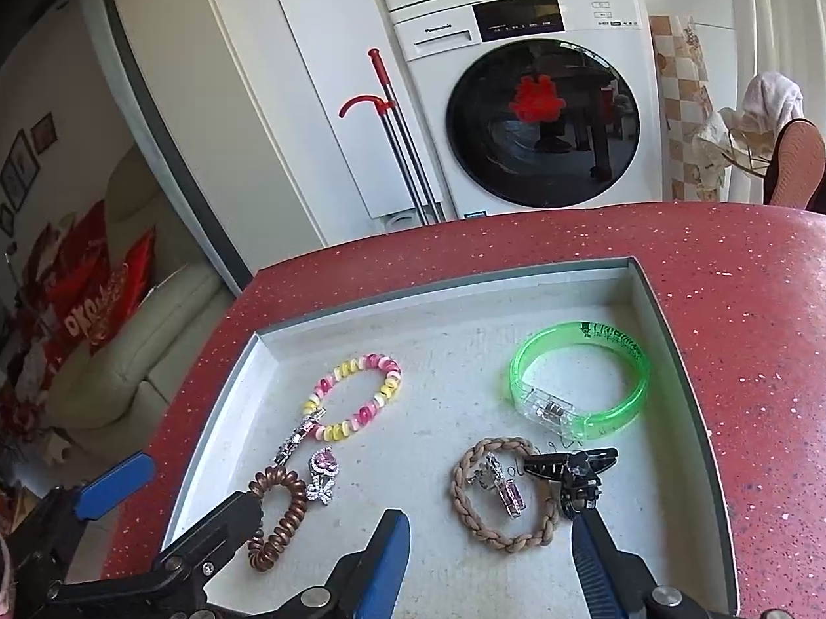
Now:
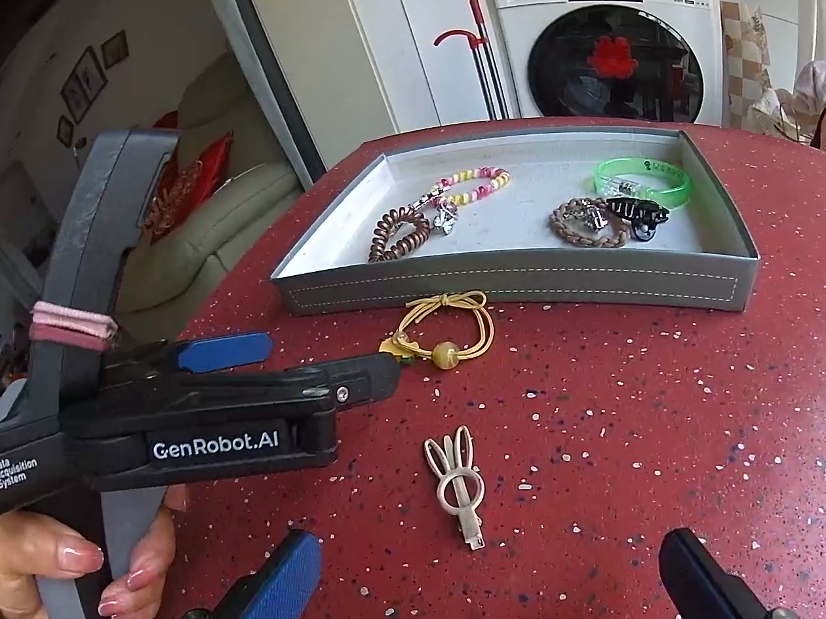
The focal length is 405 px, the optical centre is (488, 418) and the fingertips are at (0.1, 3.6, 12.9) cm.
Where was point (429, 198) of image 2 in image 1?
[306, 424]
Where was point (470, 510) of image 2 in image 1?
out of view
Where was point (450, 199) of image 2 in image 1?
[329, 430]
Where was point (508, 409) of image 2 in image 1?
out of view
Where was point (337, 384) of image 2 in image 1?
out of view
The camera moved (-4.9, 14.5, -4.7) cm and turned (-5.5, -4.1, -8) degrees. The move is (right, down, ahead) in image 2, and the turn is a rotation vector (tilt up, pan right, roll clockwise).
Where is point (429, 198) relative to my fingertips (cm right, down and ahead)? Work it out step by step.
In image 1: (306, 424)
Lens distortion: too large to triangulate
Depth by eye: about 28.0 cm
Right of the camera: about -4.6 cm
Down from the camera: about -17.3 cm
From the fingertips = (right, down, depth) - fingertips = (-4.6, -17.3, 28.0) - (0.1, 3.6, 12.9) = (-4.7, -20.9, 15.1) cm
Between the fingers? no
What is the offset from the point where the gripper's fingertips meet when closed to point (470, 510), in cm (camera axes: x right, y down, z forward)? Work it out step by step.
In image 1: out of view, so can't triangulate
Depth by eye: about 14.7 cm
Right of the camera = (x - centre x) * depth / focal length = (470 - 488) * 14.7 / 405 = -0.7 cm
Down from the camera = (y - centre y) * depth / focal length = (510 - 418) * 14.7 / 405 = 3.3 cm
From the fingertips = (right, down, depth) - fingertips = (-0.7, 3.3, 14.7) - (0.1, 3.6, 12.9) = (-0.8, -0.3, 1.8) cm
Between the fingers? no
